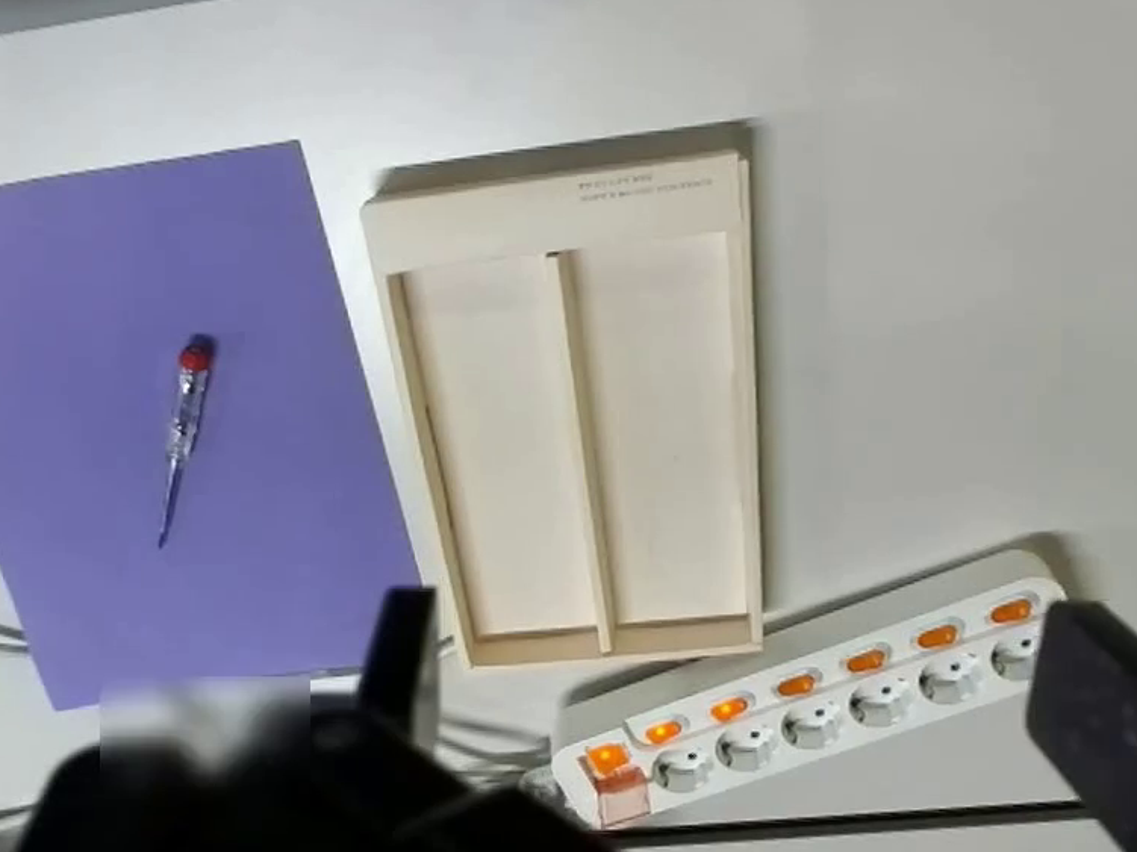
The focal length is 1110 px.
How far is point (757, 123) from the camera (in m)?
0.53
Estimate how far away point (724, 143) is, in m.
0.53
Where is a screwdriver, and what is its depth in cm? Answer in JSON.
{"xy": [186, 410], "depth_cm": 62.5}
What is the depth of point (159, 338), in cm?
60.7
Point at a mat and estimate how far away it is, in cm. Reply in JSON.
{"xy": [15, 292], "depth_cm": 59.8}
